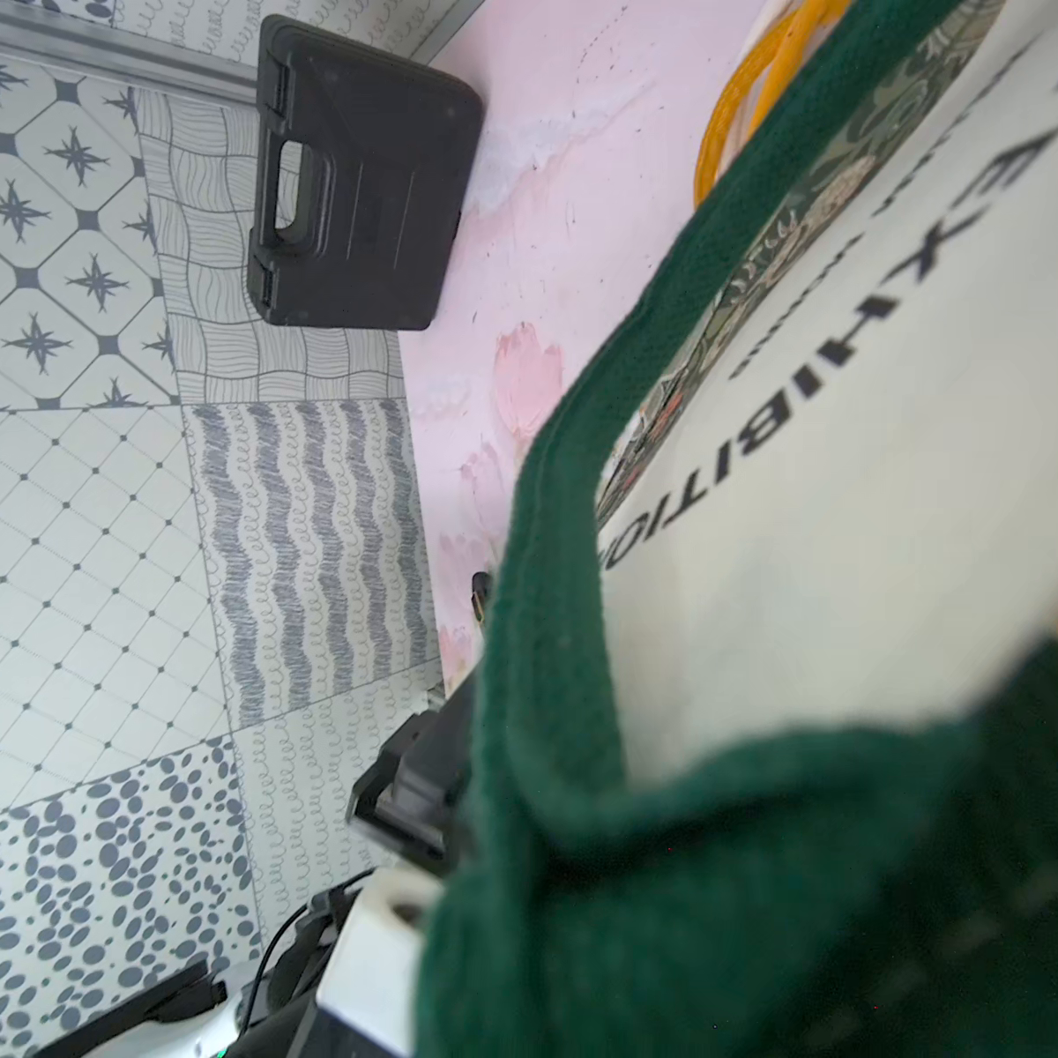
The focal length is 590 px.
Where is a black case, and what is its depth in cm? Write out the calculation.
Pixel: (381, 119)
Edge pixels: (258, 169), (466, 180)
Apparent size = √((466 - 258)² + (180 - 169)²) = 208 px
True size ≈ 19.0 cm
Depth = focal length · true size / apparent size = 590 · 19.0 / 208 = 53.9 cm
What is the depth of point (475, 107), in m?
0.555
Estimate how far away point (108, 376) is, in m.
0.608
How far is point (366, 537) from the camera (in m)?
0.790
